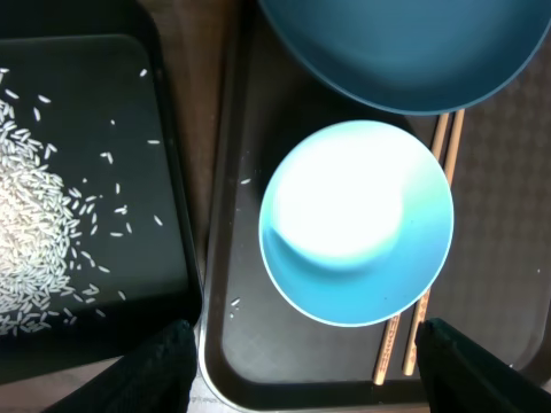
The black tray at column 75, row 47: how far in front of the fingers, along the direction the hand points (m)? 0.155 meters
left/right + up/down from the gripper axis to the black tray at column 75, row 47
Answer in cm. left: 12.8 centimeters, up: 6.1 centimeters
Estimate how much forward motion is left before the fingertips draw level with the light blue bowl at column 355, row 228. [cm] 15.7 centimeters
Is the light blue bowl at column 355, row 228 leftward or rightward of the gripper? right
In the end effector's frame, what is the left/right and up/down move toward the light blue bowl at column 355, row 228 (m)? right: 0.036 meters, down: 0.056 meters
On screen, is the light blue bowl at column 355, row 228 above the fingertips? yes
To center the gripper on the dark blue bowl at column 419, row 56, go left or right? right
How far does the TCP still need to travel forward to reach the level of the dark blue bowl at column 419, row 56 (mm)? 203 millimeters
